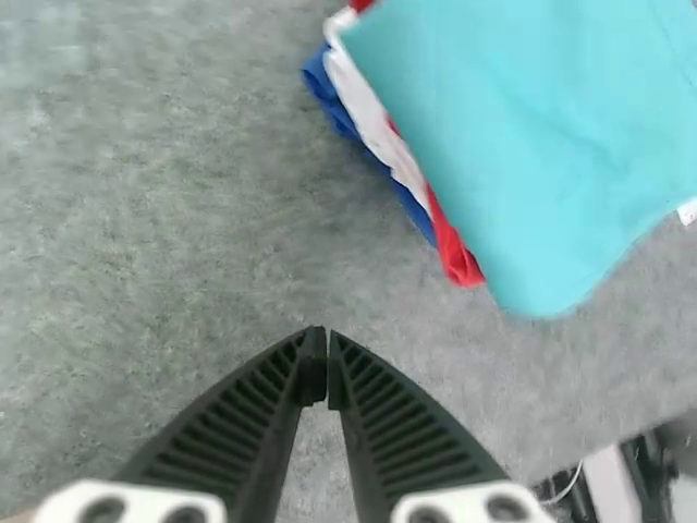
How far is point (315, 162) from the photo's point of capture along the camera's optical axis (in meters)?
0.24

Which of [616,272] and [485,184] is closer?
[485,184]

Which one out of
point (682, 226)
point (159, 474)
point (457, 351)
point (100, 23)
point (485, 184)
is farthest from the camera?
point (682, 226)

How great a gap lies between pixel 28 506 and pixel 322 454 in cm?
12.9

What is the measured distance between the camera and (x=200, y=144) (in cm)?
23.3

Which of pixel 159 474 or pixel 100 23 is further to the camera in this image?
pixel 100 23

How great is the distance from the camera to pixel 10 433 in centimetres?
21.1

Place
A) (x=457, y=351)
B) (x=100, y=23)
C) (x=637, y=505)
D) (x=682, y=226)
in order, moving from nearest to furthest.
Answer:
(x=100, y=23) < (x=457, y=351) < (x=682, y=226) < (x=637, y=505)

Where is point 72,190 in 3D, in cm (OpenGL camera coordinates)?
(-12.8, 3.2, -22.0)

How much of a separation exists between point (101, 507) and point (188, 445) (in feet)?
0.06

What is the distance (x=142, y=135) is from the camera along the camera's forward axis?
22.7 cm

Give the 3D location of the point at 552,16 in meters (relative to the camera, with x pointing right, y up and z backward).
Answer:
(0.084, 0.106, -0.213)

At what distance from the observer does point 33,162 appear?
8.54 inches

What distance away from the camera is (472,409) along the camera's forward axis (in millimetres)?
274

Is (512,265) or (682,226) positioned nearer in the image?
(512,265)

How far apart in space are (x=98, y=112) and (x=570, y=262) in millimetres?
215

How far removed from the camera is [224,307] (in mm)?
233

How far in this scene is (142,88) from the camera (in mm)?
228

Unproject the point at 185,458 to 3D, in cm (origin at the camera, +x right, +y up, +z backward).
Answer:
(-3.0, -3.4, -8.4)

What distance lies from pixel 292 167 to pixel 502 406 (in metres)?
0.18

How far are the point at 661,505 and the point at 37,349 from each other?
1186 millimetres

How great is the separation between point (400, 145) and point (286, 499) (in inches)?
6.84

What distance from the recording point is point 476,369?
0.28 meters
